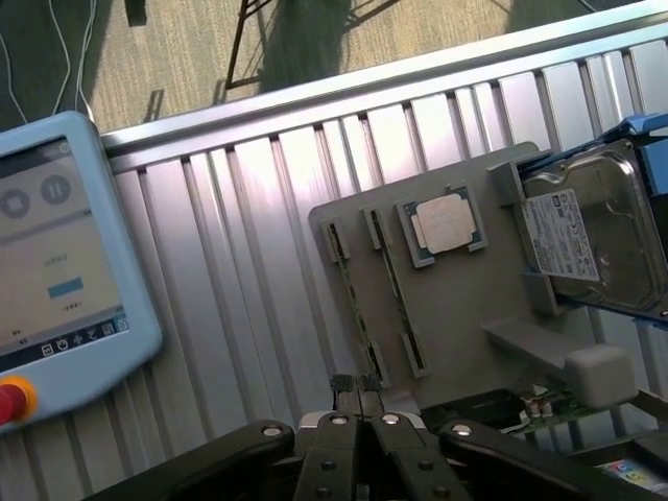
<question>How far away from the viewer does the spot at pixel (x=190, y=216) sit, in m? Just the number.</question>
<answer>0.360</answer>
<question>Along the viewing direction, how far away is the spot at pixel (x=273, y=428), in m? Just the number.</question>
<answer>0.100</answer>
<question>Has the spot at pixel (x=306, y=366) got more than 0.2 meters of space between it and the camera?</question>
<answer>yes</answer>
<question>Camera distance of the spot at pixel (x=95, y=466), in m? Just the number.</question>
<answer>0.364</answer>
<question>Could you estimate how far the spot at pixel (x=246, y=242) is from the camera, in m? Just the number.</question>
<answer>0.360</answer>
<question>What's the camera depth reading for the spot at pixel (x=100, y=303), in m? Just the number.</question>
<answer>0.329</answer>
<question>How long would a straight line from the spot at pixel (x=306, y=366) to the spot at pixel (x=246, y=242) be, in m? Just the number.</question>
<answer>0.121</answer>
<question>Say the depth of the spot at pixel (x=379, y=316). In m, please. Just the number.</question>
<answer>0.353</answer>
